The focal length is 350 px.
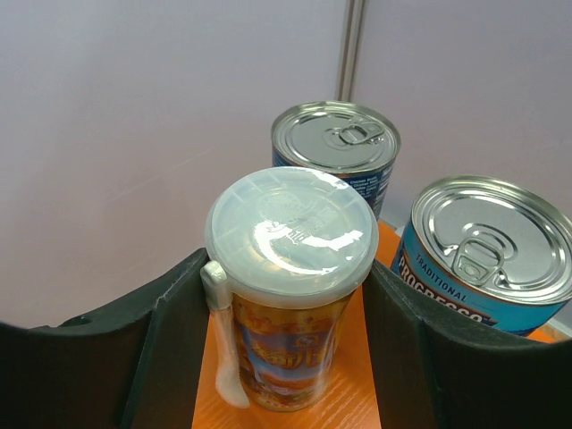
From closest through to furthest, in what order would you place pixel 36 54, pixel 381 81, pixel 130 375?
1. pixel 130 375
2. pixel 36 54
3. pixel 381 81

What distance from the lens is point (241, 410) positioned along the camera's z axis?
8.44 inches

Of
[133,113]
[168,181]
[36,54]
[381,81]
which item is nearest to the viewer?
[36,54]

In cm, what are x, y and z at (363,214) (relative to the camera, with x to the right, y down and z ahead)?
(2.8, -0.1, 13.5)

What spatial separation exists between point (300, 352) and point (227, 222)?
0.064 metres

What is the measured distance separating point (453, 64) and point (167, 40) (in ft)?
1.494

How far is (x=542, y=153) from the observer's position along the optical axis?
55.4 cm

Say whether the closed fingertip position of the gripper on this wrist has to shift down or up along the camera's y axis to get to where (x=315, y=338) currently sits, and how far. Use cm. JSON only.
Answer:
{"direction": "down", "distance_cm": 3.0}

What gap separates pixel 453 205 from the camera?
0.618 ft

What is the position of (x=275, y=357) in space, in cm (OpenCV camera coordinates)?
(-0.7, 6.1, 15.2)

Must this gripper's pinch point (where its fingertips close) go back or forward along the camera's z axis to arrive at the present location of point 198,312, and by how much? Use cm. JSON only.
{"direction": "back", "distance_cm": 3.2}

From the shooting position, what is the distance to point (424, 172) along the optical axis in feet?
2.384

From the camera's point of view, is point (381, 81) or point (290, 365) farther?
point (381, 81)

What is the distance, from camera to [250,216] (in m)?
0.133

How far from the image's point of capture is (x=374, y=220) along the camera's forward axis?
0.135 metres

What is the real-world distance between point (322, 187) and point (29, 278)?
50.3cm

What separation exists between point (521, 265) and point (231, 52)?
49.0 cm

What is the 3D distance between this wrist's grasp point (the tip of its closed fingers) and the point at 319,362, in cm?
5.4

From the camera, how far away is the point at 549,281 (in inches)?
6.18

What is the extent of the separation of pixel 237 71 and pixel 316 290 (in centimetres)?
50.8

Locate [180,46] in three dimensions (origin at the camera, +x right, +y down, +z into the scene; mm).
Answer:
(-147, -226, 459)

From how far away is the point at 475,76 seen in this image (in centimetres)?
56.8

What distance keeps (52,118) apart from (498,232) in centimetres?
45.2

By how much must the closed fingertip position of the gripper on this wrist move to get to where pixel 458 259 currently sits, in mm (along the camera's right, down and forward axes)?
(80, 1, 15)

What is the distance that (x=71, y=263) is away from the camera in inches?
19.89

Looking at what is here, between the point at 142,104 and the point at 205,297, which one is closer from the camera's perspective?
the point at 205,297

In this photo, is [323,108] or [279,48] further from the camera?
[279,48]
